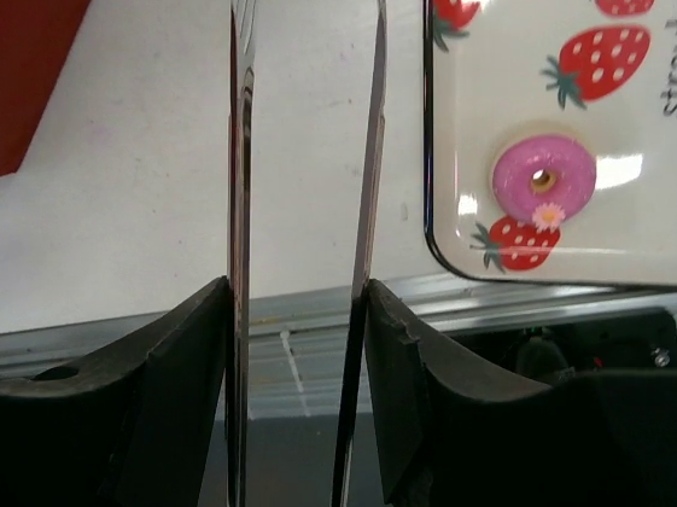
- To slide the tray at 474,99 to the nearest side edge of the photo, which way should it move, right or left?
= right
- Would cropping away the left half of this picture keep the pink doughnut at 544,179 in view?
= yes
